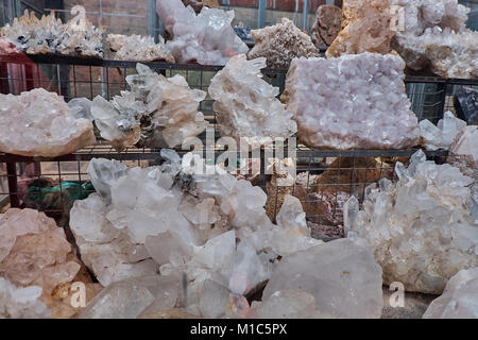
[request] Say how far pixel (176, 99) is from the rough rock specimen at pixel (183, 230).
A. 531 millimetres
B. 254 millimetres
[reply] B
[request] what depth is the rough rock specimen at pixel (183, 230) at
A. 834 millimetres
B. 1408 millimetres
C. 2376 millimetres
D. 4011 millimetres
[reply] A
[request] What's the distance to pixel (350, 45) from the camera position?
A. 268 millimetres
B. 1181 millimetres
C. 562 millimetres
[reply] B
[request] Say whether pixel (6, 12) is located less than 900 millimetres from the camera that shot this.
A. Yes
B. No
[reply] B
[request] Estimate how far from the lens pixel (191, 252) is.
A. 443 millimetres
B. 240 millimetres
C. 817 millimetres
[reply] C
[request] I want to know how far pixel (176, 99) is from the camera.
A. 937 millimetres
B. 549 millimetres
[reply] A
